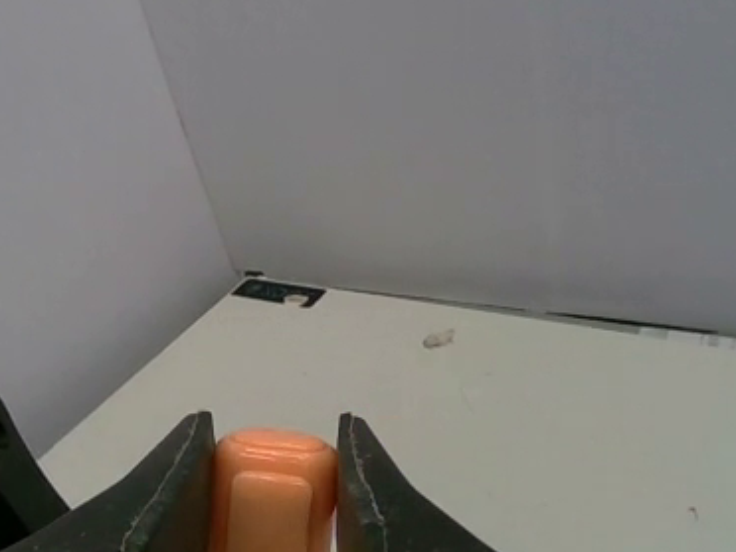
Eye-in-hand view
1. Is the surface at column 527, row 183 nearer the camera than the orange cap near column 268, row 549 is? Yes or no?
No.
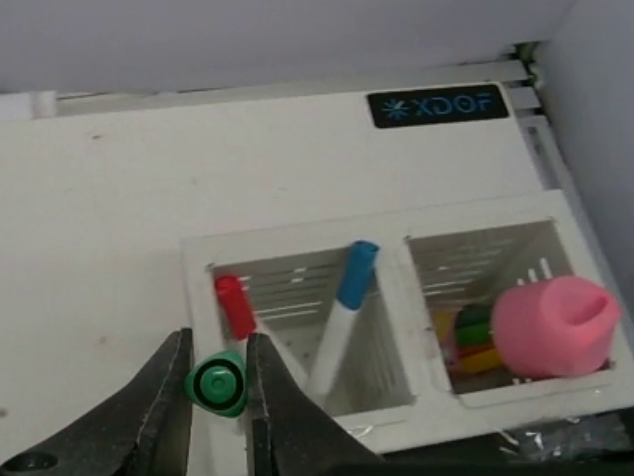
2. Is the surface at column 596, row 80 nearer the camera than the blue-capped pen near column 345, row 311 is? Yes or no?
No.
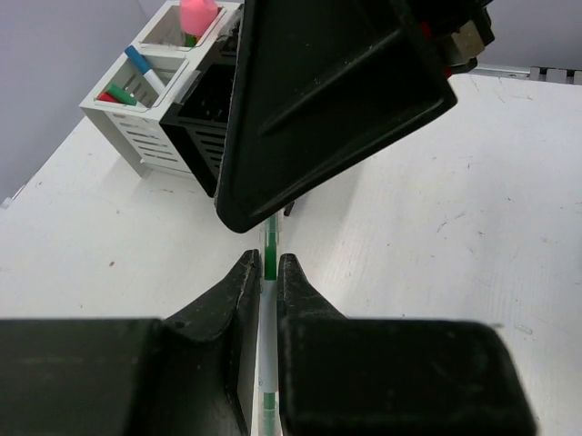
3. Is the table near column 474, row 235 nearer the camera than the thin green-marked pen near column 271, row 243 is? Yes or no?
No.
